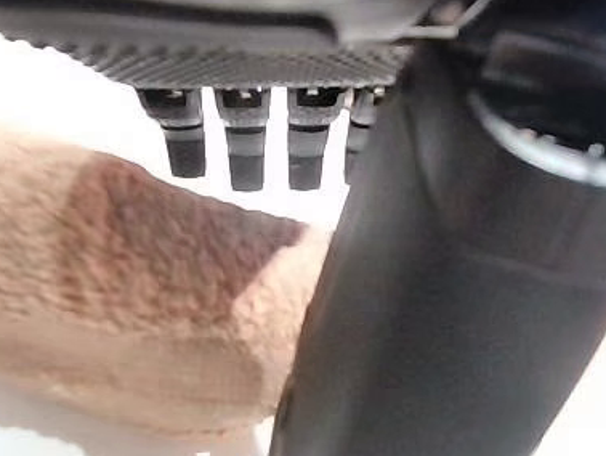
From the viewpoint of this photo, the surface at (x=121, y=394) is 13.2 cm away.
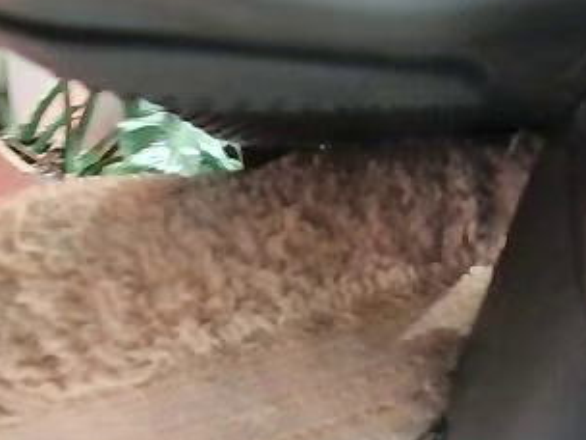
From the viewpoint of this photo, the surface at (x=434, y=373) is 8.2 cm away.
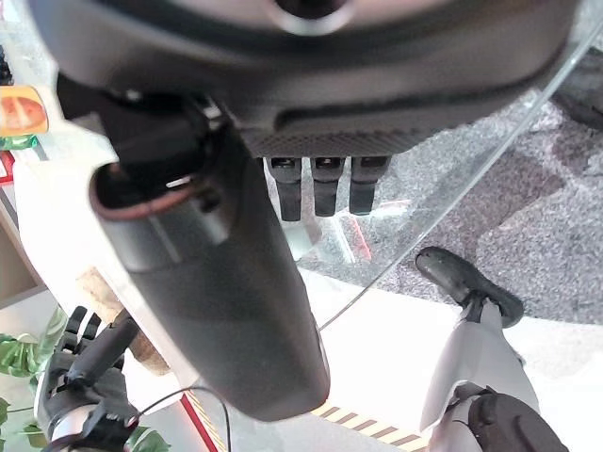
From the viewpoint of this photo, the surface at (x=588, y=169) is 42.1 cm away.
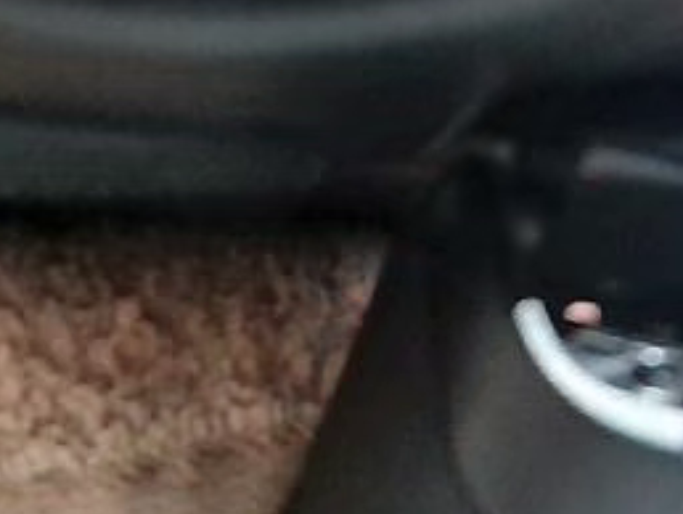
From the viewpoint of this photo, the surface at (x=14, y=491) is 6.8 cm away.
